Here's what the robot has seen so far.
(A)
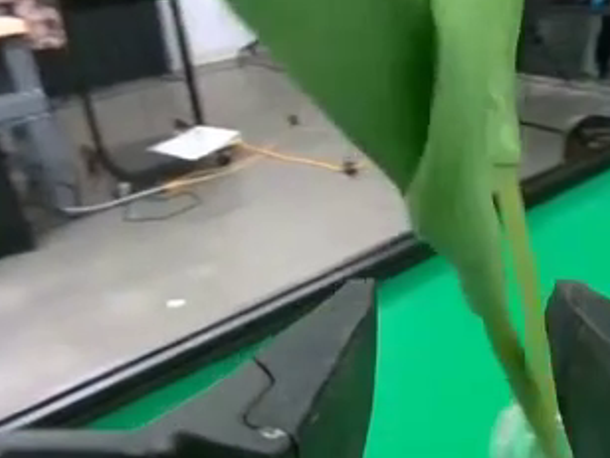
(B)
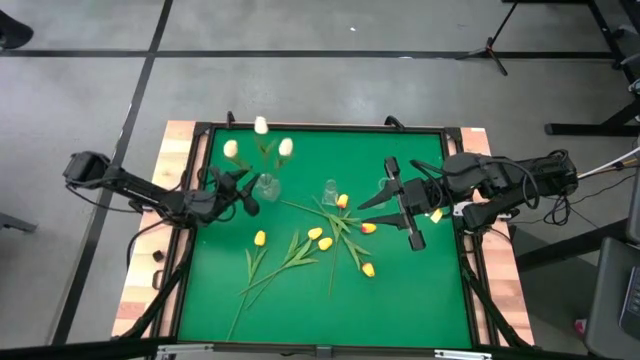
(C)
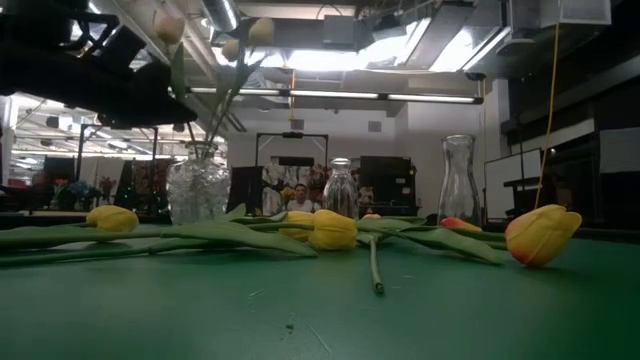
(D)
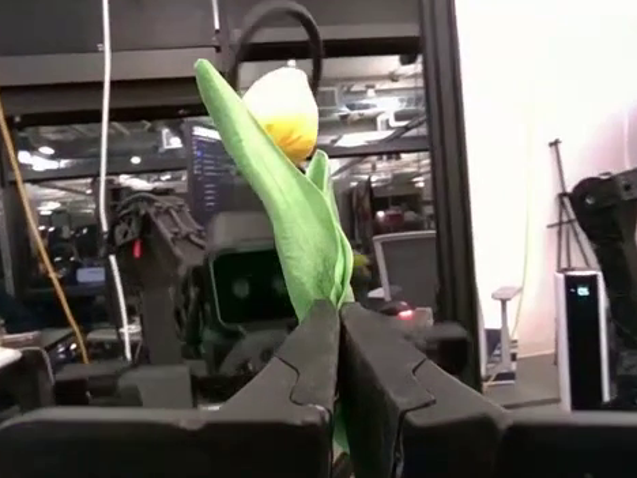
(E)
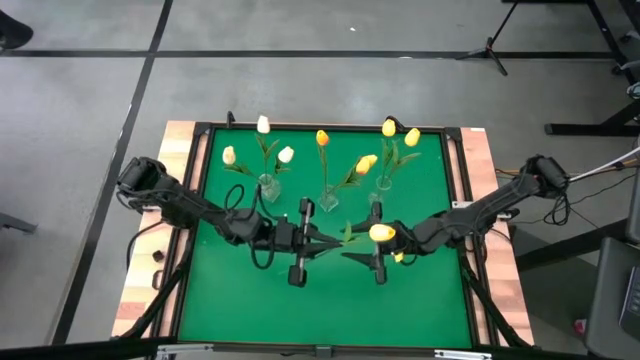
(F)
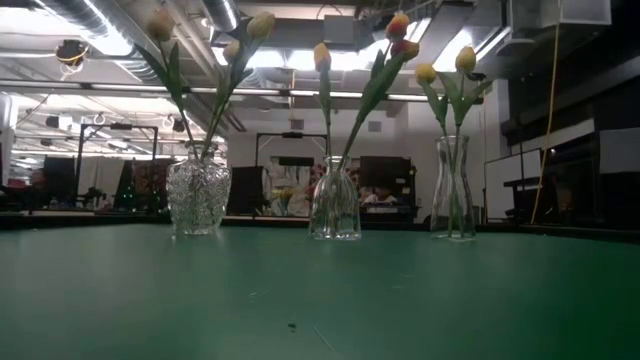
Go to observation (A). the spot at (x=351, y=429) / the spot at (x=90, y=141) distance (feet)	11
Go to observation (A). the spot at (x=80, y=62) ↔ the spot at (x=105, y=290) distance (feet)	5
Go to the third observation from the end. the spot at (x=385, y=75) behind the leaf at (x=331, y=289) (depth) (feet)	11
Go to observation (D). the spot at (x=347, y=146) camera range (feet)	11
